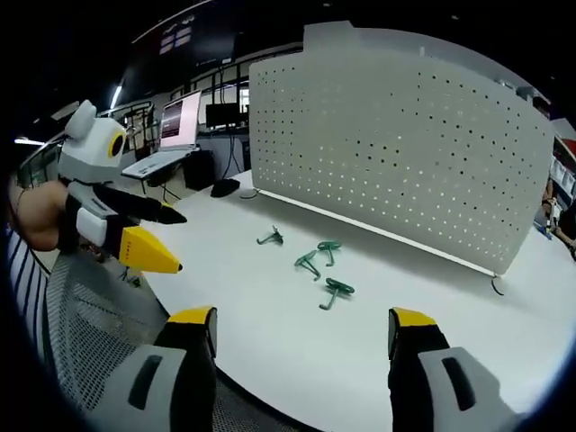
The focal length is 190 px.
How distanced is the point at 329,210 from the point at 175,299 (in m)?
0.36

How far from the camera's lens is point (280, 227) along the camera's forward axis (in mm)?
401

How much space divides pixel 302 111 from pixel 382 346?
0.44m

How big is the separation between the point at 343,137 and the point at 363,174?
0.270ft

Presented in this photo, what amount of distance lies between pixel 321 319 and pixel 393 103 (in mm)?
358

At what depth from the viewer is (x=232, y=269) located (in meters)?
0.29

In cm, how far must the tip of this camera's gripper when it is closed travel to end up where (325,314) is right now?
12.5

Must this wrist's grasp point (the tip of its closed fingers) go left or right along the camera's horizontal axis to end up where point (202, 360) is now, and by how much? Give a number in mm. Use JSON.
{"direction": "left", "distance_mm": 53}

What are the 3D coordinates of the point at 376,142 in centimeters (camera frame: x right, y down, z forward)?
(14.2, -14.3, 30.8)

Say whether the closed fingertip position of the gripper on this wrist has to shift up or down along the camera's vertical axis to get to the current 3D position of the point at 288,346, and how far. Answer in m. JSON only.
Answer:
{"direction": "down", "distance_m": 0.094}

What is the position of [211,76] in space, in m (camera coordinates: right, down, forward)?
(-2.316, -3.837, 3.592)

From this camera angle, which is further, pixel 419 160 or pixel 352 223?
pixel 352 223

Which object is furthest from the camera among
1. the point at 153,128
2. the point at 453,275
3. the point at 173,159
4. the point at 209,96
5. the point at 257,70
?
the point at 209,96

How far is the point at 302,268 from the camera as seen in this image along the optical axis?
0.990 ft

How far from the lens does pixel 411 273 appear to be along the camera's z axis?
0.28 m

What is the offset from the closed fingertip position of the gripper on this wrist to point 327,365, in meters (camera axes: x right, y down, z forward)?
(0.021, 0.109, 0.040)

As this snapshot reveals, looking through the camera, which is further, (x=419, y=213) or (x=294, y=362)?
(x=419, y=213)

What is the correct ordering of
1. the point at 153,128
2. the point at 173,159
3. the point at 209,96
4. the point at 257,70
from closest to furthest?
the point at 257,70 < the point at 173,159 < the point at 153,128 < the point at 209,96

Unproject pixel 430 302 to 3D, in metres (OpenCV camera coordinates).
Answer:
(0.209, 0.130, 0.228)

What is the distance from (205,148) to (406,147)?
2.64m

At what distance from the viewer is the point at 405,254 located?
32.9cm

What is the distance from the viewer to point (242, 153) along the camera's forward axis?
2.17 m

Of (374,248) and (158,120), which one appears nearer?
(374,248)

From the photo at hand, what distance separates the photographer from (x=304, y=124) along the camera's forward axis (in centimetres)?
37.0

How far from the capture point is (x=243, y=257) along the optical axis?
31.8cm

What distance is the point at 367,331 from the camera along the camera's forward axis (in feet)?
0.67

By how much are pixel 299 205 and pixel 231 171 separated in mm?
2098
